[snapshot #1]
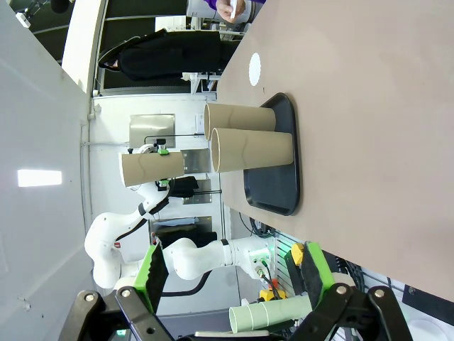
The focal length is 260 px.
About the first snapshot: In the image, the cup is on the left.
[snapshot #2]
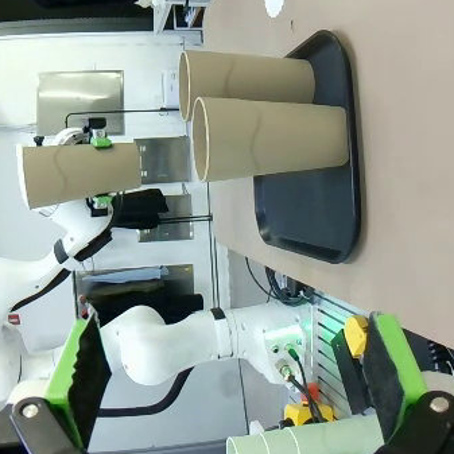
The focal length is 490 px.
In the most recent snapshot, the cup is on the left.
